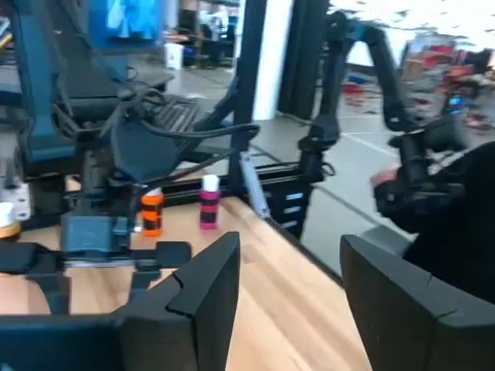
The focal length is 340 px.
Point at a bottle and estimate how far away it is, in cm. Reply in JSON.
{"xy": [210, 195], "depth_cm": 60.0}
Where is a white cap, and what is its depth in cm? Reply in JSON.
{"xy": [0, 211], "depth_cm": 42.1}
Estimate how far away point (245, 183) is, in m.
0.761
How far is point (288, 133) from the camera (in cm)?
395.4
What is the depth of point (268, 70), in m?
4.065
